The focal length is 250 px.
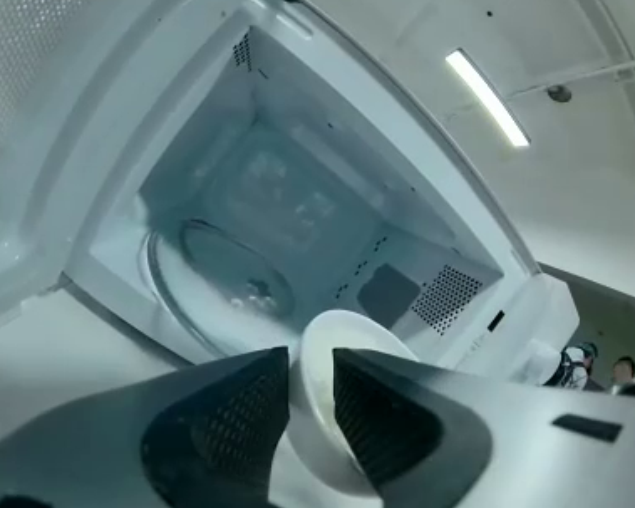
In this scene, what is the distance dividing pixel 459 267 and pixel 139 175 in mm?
296

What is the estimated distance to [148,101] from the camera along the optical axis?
0.316ft

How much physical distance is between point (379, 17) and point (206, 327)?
4.160m

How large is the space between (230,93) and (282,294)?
0.784 feet

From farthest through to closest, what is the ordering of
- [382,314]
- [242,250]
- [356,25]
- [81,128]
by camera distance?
[356,25], [242,250], [382,314], [81,128]

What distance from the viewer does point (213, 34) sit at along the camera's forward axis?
0.315 feet

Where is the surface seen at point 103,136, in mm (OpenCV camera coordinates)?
(-99, -51, 86)

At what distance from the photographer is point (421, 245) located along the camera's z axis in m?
0.326

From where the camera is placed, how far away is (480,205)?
172mm

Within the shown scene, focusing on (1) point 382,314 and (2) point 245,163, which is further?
(2) point 245,163

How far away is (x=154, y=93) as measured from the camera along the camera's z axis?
0.096 meters

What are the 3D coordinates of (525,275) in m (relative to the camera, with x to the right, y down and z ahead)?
(0.201, 0.026, 0.208)

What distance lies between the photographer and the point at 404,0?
208.1 centimetres

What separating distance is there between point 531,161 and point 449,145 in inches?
167.14

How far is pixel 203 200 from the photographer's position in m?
0.360

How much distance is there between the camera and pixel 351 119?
0.494 feet

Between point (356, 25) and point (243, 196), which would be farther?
point (356, 25)

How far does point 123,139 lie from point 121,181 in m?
0.030

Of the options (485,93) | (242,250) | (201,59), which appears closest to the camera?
(201,59)

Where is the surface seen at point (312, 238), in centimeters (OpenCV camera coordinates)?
(-0.8, -2.5, 42.3)

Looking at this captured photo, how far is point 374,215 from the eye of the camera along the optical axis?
41.3cm

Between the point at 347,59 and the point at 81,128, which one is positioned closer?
the point at 81,128

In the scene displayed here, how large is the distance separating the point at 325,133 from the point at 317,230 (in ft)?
0.576
